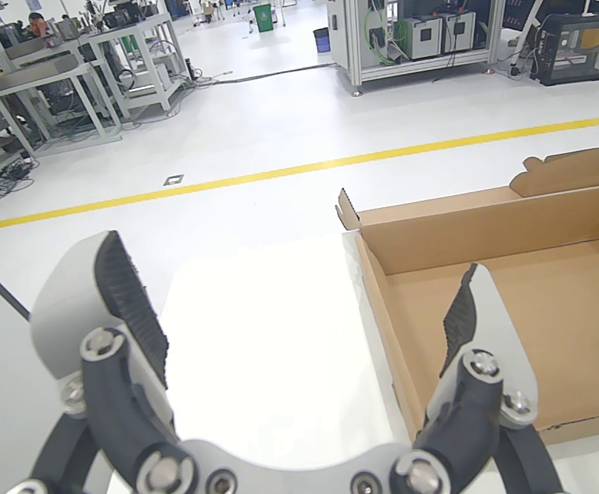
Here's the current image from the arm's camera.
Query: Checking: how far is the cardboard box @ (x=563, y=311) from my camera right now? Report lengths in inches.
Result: Its depth is about 12.9 in.
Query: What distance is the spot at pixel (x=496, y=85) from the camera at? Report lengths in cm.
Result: The spot at pixel (x=496, y=85) sits about 257.7 cm away.
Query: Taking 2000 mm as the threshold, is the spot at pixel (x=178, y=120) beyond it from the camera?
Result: yep
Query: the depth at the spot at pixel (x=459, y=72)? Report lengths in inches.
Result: Depth: 112.8 in.
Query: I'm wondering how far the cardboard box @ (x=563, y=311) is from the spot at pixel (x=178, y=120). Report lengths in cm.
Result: I get 341.1 cm.
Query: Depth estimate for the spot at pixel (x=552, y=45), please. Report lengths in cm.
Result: The spot at pixel (x=552, y=45) sits about 236.8 cm away.
